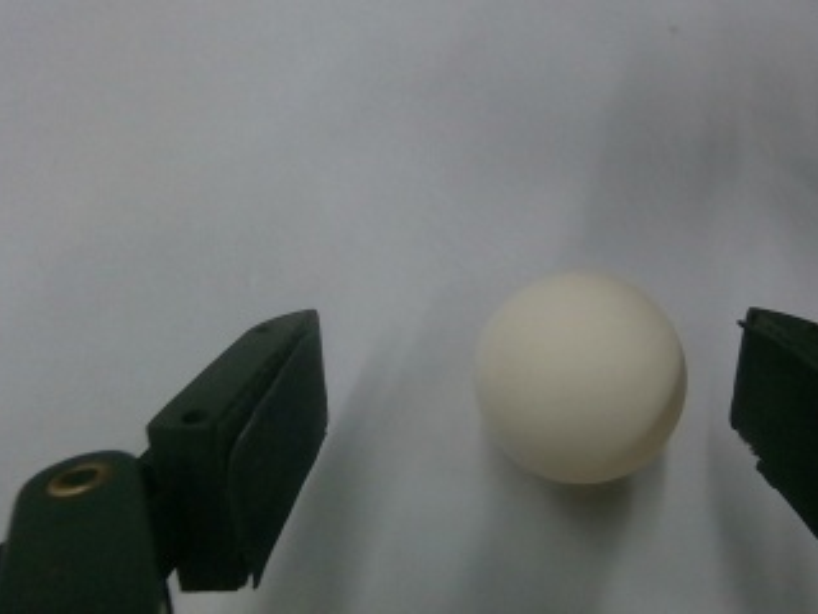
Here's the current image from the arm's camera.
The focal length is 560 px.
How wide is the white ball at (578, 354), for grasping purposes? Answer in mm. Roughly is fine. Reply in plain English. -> To fit around the white ball at (578, 354), the fingers should spread 37 millimetres.
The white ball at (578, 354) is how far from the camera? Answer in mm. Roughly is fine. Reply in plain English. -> The range from the camera to the white ball at (578, 354) is 92 millimetres.
